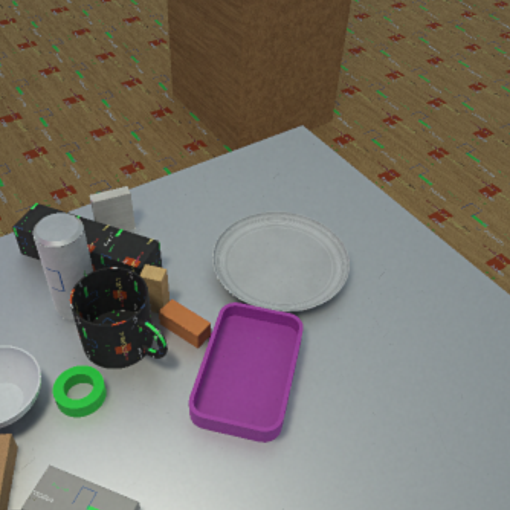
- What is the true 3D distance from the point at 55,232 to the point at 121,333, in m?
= 0.13
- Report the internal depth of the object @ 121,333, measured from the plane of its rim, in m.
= 0.07
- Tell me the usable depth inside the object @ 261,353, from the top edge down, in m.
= 0.02
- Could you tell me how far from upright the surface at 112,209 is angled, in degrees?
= 0
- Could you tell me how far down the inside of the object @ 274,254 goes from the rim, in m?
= 0.01
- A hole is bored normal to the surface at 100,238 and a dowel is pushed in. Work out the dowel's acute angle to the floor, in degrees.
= 90
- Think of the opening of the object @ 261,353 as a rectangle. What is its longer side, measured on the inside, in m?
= 0.15
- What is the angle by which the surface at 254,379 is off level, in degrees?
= 0
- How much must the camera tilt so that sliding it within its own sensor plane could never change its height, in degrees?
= 44
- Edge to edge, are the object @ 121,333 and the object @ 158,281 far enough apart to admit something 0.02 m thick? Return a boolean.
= false
